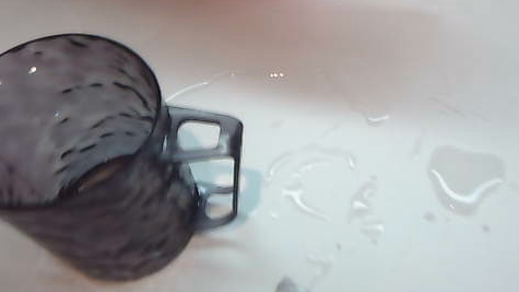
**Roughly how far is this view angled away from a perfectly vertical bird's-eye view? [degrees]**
30°.

